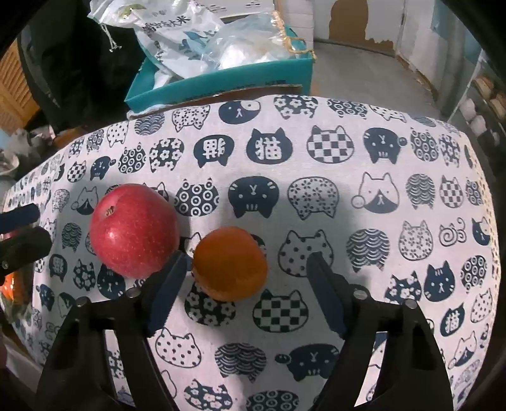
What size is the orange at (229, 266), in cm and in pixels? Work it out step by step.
Real span ≈ 4.5 cm
Edge pixels: (208, 234), (249, 296)
Apparent span = √((249 − 208)² + (296 − 234)²) = 74 px
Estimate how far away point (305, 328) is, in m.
0.116
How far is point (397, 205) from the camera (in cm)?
13.1
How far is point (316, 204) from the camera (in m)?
0.147
